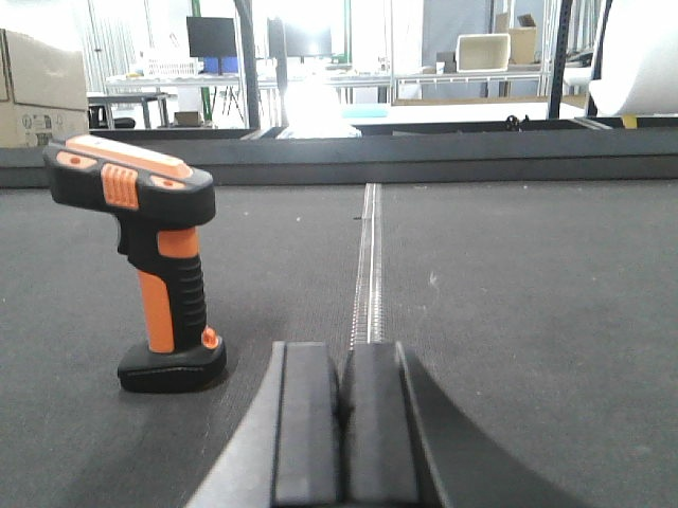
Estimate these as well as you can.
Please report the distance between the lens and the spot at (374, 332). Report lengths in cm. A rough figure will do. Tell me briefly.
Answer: The spot at (374, 332) has a depth from the camera of 47 cm.
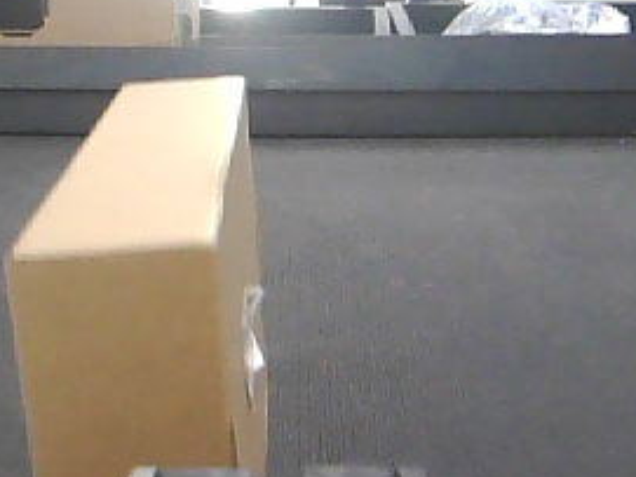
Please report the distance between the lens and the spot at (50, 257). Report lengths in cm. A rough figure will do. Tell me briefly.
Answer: The spot at (50, 257) has a depth from the camera of 29 cm.
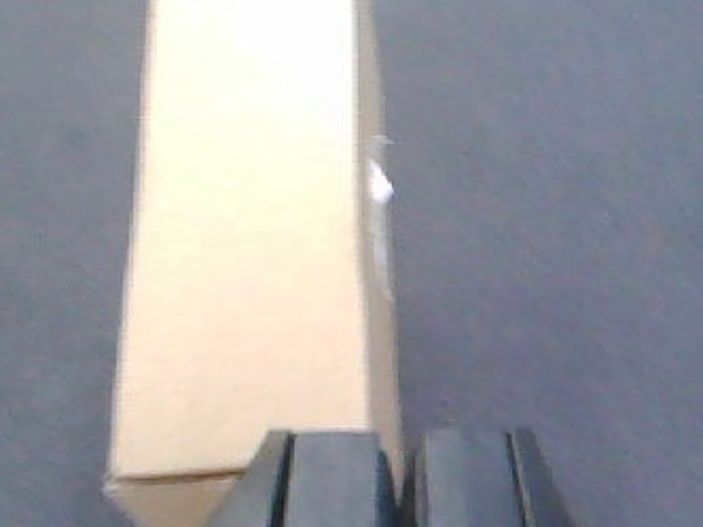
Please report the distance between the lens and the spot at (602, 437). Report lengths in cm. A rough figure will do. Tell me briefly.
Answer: The spot at (602, 437) has a depth from the camera of 37 cm.
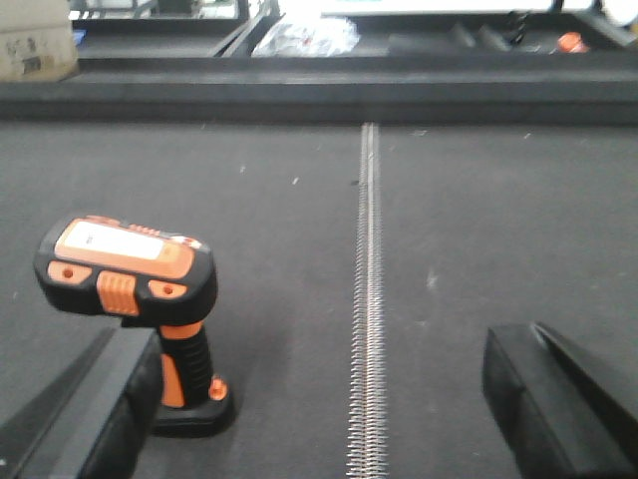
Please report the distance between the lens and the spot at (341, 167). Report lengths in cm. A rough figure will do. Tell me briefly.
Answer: The spot at (341, 167) has a depth from the camera of 77 cm.
